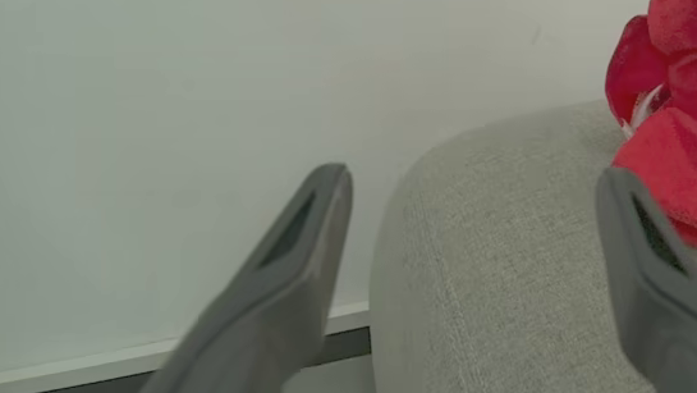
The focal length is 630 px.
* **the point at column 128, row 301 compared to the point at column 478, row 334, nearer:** point at column 478, row 334
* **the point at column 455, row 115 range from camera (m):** 0.58
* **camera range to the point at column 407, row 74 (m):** 0.56
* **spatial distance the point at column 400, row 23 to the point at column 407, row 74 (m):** 0.05
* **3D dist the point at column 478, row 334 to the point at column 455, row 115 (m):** 0.33
